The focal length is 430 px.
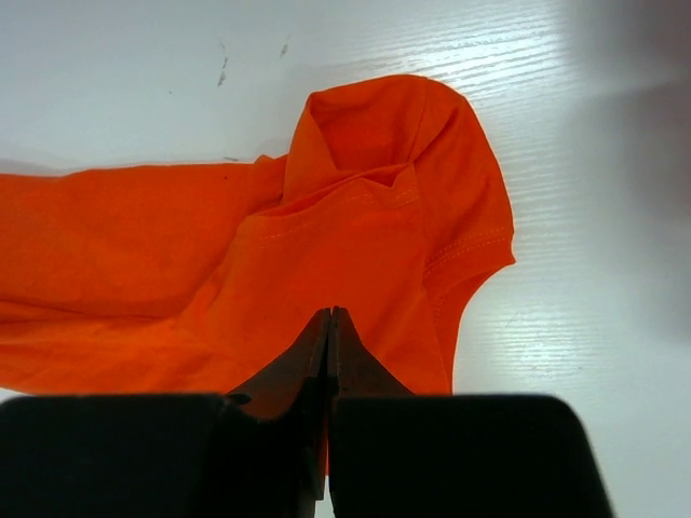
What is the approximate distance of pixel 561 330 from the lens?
283 mm

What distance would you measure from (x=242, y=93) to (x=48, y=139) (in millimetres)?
150

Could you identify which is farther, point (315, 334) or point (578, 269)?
point (578, 269)

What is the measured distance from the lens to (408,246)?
0.884ft

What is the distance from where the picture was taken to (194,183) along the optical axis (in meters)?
0.288

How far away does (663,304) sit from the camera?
270 mm

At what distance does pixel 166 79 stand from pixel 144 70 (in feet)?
0.055

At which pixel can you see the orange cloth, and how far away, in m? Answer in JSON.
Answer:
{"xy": [324, 259], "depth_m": 0.267}

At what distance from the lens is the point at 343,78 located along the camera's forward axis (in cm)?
26.5

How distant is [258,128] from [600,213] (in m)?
0.223

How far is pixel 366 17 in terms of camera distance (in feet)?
0.837

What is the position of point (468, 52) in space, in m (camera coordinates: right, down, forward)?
(0.072, -0.125, 0.252)

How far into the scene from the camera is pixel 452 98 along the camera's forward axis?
24.3 cm

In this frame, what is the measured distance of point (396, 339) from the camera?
283mm

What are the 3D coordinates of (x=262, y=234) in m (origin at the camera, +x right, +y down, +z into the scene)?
(-0.048, -0.015, 0.241)

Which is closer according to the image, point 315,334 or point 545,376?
point 315,334

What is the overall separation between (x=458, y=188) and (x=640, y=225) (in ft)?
0.376

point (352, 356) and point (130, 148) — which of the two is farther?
point (130, 148)
